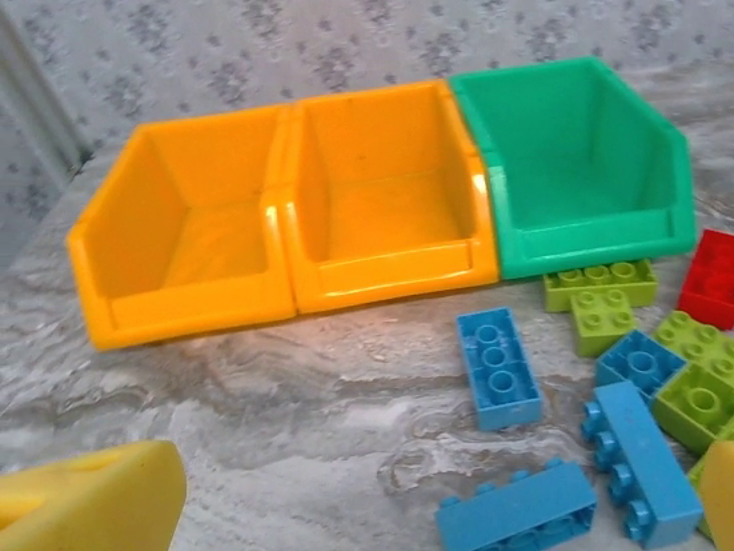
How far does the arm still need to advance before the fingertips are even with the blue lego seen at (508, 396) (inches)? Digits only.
5.6
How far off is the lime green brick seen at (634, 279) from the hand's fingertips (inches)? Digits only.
10.2
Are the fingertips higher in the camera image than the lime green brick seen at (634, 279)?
no
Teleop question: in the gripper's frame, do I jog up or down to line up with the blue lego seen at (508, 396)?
down
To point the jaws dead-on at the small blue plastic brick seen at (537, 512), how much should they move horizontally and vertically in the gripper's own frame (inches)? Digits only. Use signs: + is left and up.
[-1.5, -4.0]
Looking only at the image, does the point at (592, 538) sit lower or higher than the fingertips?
lower
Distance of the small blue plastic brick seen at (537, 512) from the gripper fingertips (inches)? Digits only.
5.2
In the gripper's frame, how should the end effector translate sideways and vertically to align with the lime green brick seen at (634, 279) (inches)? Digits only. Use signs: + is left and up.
[-4.7, -2.7]
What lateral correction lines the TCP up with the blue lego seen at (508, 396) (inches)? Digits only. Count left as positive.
-1.4
